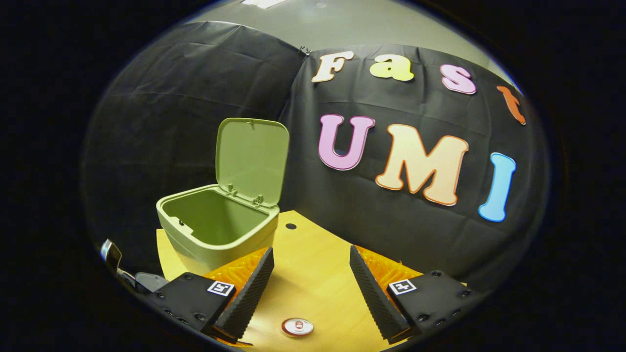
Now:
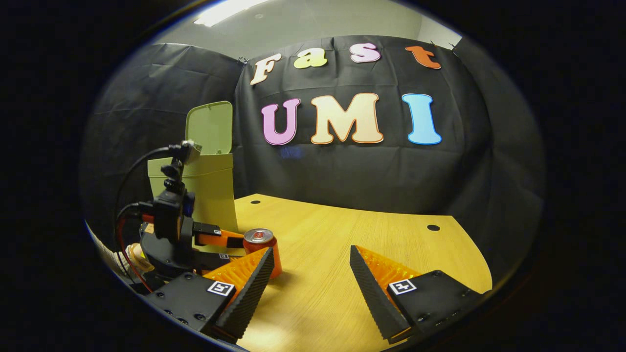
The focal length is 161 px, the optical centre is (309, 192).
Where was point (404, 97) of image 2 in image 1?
[493, 155]
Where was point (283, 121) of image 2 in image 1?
[346, 141]
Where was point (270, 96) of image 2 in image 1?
[336, 103]
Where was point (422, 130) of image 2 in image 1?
[494, 203]
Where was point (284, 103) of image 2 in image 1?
[353, 119]
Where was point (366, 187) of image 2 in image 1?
[415, 248]
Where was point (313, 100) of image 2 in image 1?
[390, 127]
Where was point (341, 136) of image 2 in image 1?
[412, 187]
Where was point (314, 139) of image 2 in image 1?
[380, 179]
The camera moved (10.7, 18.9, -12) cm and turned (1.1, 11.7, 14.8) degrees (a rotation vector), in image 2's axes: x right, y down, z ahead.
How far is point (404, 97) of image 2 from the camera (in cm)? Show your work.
Match in image 1: (493, 155)
Lens distortion: too large to triangulate
Depth ≈ 51.2 cm
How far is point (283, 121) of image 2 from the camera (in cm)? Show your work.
Match in image 1: (346, 141)
Lens distortion: too large to triangulate
Depth ≈ 81.0 cm
